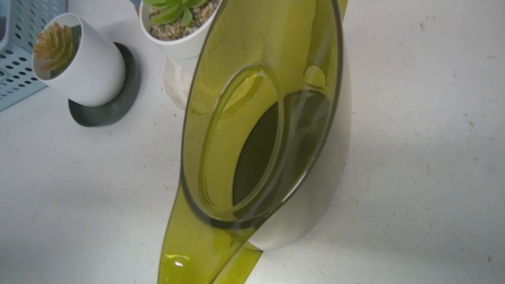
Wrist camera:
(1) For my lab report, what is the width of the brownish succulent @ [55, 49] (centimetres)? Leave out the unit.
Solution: 5.3
